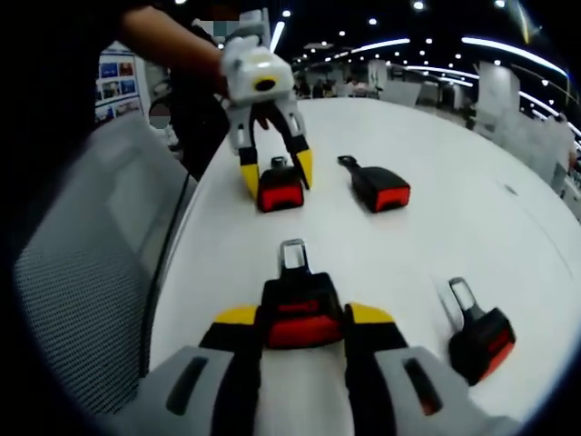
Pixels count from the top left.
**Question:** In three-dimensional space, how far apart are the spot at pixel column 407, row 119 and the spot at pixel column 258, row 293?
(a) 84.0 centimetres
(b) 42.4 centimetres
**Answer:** a

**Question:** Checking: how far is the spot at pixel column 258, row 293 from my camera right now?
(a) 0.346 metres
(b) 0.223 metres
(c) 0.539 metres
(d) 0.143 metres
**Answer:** d

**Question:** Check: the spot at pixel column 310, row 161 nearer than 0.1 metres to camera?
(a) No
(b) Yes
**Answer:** a

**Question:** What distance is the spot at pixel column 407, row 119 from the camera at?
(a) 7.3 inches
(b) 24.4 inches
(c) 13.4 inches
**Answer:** b

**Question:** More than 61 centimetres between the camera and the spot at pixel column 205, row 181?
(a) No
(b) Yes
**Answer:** a

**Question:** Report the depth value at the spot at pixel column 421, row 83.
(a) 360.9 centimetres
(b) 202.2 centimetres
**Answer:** a

